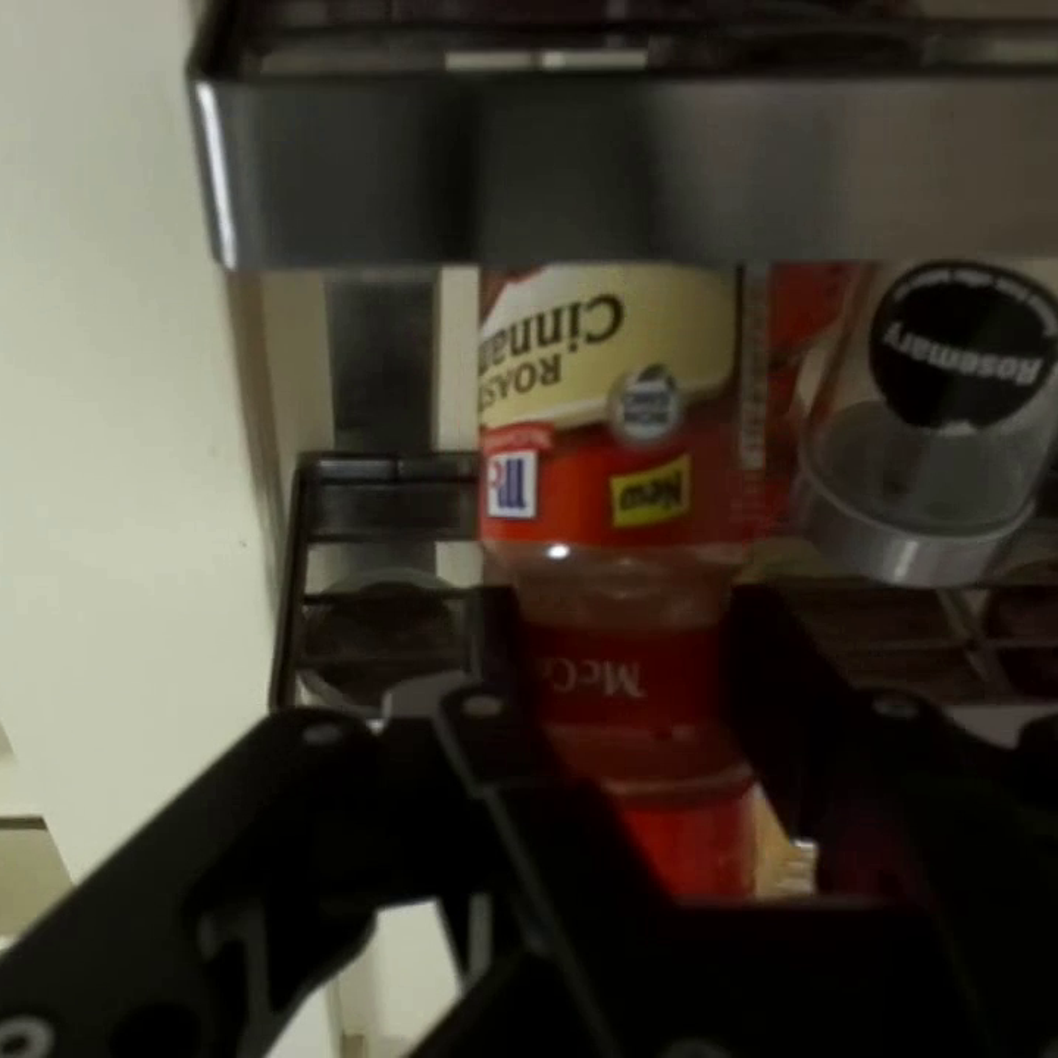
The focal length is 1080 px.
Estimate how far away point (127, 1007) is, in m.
0.08
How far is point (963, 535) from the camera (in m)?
0.20
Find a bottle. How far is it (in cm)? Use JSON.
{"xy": [610, 396], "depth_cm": 15.0}
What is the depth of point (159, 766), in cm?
33.9
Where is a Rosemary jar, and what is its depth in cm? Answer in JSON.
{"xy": [942, 396], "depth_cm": 17.9}
